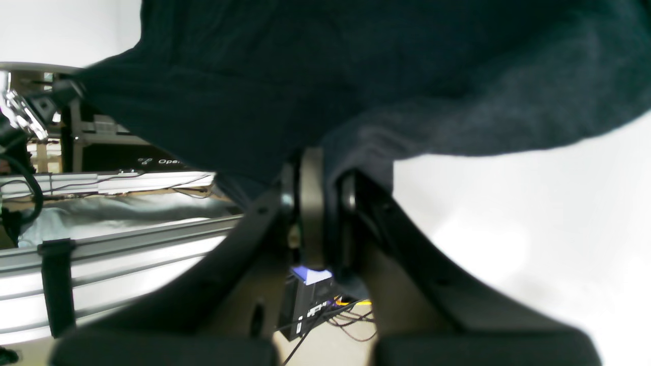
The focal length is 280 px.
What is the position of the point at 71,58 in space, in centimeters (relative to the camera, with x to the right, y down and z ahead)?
(-73.4, -36.1, 79.1)

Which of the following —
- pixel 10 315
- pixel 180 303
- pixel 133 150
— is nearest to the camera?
pixel 180 303

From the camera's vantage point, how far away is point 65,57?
784 millimetres

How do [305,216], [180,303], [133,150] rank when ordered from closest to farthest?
[180,303] → [305,216] → [133,150]

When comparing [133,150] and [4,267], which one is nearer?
[4,267]

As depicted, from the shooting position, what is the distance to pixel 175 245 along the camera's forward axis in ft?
0.961

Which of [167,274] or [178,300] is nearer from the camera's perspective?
[178,300]

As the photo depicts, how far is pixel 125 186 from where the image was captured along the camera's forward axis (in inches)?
37.85

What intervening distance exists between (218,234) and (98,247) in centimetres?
10.9

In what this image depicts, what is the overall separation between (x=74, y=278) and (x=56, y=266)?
1.8 cm

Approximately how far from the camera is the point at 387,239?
2.76 inches

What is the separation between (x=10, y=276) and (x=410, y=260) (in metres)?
0.321

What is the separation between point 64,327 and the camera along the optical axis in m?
0.230

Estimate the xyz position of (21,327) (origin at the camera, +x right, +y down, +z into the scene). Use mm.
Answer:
(-244, 115, 217)

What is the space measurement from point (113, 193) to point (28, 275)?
0.866m

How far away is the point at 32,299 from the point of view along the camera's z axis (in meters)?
0.222

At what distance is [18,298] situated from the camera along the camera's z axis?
8.58 inches

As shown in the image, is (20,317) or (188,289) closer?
(188,289)

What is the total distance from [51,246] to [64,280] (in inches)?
1.34

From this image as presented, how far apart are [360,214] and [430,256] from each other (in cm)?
2.5

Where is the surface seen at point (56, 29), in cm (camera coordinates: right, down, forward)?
(-72.9, -41.6, 73.7)

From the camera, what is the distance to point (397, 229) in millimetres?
74

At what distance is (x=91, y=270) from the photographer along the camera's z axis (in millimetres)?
248
